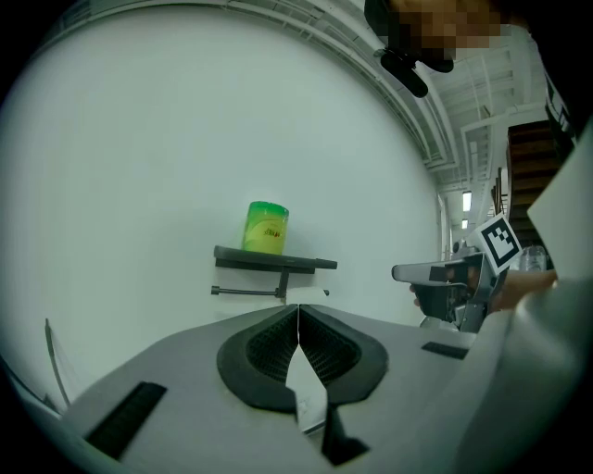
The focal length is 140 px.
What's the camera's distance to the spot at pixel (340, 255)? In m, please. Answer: 0.485m
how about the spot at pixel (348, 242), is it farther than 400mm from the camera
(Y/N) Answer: Y
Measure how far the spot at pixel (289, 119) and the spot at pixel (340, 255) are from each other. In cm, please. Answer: 51.3cm
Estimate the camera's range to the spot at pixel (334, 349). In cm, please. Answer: 6.5cm
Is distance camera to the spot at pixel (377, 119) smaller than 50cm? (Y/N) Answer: N
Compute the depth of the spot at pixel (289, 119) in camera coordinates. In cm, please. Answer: 39.9cm
